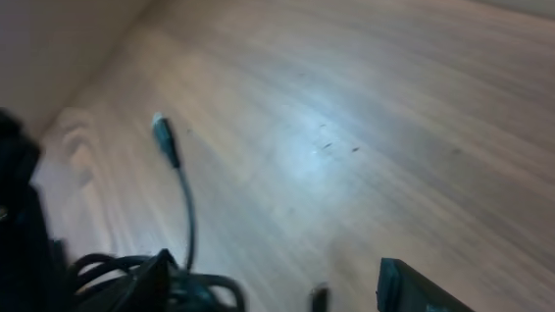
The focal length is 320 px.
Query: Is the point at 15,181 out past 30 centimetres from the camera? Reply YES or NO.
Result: NO
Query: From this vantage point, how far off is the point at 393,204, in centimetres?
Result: 35.5 centimetres
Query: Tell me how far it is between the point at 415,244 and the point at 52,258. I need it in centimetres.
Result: 31.1 centimetres
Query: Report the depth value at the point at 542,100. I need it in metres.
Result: 0.323 metres
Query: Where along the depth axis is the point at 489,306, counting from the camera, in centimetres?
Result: 28.0 centimetres
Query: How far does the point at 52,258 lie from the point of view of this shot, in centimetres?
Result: 14.8 centimetres
